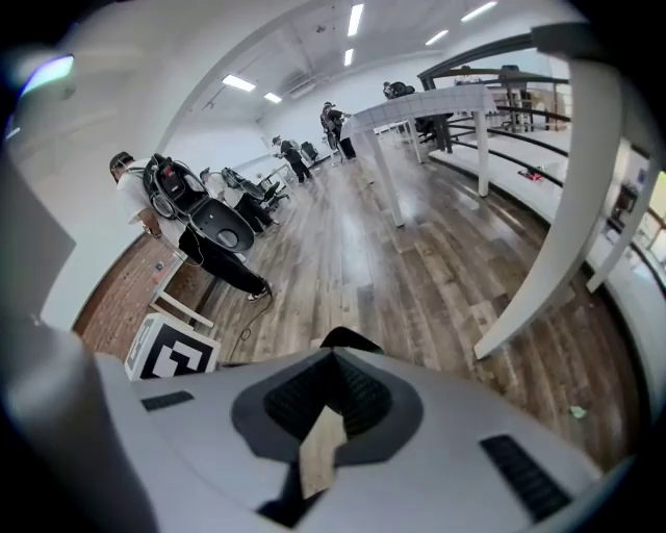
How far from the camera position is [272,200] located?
12.332 feet

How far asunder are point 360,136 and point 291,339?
1.188 meters

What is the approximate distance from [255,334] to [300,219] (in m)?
1.639

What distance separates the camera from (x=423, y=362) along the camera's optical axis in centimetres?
50.9

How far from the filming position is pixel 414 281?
75.0cm

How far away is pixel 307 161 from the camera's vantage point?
16.764ft

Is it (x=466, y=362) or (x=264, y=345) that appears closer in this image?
(x=466, y=362)

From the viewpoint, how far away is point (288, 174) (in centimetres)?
441.4

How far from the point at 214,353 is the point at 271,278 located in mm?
1473

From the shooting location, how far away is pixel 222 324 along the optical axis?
4.696 feet

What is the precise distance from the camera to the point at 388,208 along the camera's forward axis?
1.270 metres

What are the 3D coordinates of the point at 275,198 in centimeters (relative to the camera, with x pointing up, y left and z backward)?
(186.8, 155.7, -372.0)

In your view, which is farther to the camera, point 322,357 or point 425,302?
point 425,302

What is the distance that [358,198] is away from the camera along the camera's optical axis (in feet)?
5.562

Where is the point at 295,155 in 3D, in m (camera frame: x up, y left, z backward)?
(2.942, 1.033, -3.443)

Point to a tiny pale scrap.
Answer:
[575, 411]

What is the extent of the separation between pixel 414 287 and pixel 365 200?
1.188 metres

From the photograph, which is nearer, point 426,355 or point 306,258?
point 426,355
